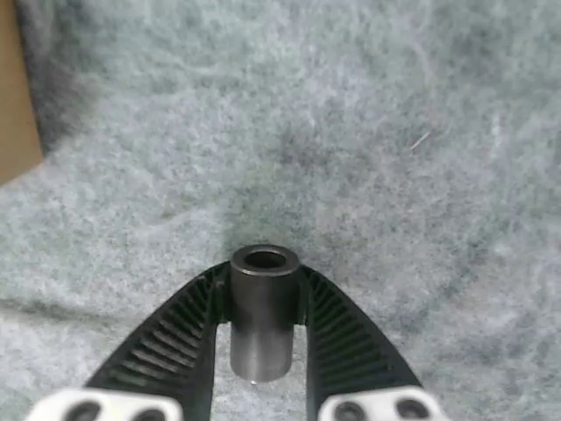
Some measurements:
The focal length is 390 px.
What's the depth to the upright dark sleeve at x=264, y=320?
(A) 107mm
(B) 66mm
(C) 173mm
(A)
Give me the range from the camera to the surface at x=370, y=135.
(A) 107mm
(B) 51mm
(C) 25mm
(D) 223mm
(A)
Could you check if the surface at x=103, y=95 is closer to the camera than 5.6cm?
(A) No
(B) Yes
(A)
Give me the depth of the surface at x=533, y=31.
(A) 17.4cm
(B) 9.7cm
(B)
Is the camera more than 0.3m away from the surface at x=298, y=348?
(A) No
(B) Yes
(A)
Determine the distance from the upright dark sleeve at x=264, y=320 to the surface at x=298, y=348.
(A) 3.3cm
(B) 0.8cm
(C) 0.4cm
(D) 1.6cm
(A)
